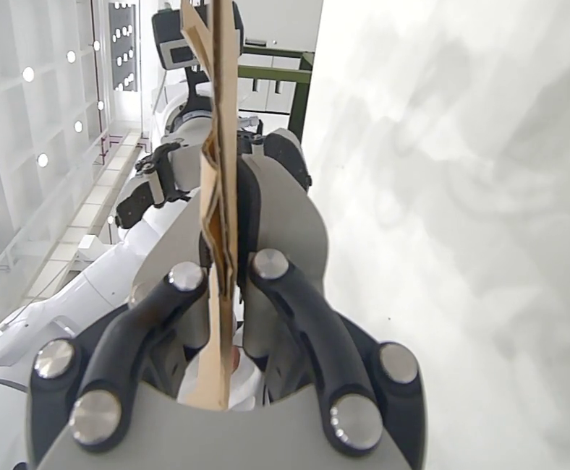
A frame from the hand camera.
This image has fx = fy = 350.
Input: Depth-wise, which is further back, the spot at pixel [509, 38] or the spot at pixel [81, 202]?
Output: the spot at pixel [81, 202]
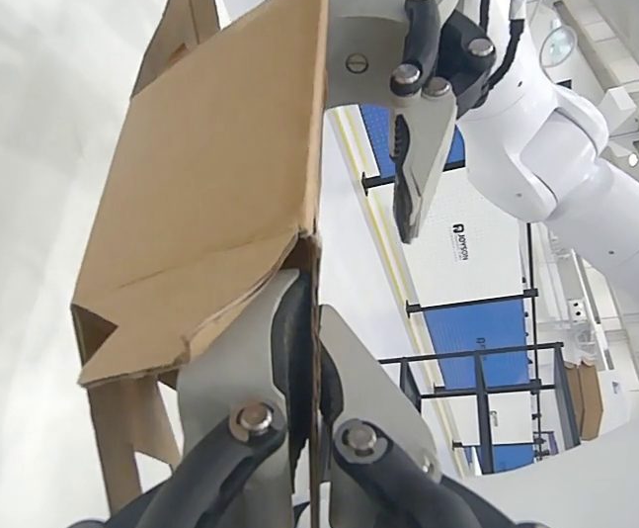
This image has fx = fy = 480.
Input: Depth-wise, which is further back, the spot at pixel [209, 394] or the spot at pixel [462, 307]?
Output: the spot at pixel [462, 307]
